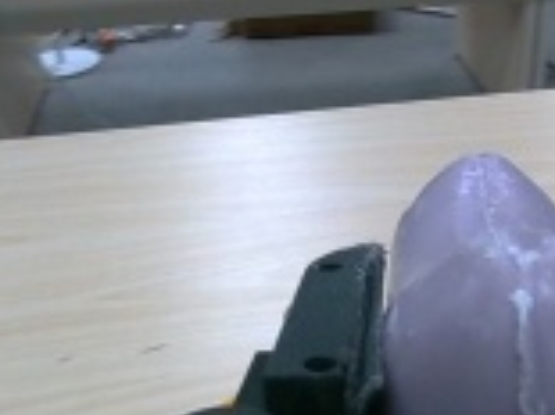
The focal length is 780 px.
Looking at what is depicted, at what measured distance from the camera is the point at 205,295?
13.21 inches

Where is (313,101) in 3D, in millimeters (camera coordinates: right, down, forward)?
(112, -302, 2287)

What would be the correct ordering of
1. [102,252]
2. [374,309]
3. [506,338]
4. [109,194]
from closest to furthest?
[506,338] → [374,309] → [102,252] → [109,194]

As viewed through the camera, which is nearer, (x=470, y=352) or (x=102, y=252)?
(x=470, y=352)

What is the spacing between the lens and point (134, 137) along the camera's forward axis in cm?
47.1

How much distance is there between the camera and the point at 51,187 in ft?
1.39

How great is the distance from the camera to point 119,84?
2465mm

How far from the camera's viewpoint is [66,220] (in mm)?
396

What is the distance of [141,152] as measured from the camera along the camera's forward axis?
0.45 m

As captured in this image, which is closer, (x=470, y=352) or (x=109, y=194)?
(x=470, y=352)

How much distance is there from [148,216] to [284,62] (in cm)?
220.7

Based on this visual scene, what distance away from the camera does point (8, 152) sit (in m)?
0.46

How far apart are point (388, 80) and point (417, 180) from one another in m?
2.03

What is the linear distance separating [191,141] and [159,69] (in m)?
2.15

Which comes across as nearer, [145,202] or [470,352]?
[470,352]

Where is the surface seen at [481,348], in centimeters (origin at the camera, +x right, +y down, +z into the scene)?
(1.9, 1.3, 7.1)

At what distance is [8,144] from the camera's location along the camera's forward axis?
47.2cm

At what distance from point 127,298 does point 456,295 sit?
0.901ft

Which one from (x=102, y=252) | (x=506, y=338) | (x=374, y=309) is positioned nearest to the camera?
(x=506, y=338)

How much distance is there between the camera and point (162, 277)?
1.145 feet

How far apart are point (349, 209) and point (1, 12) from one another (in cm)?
160.7

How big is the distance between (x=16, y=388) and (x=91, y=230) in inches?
4.03

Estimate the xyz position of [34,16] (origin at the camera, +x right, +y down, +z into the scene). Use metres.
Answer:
(-0.499, -0.403, 1.811)
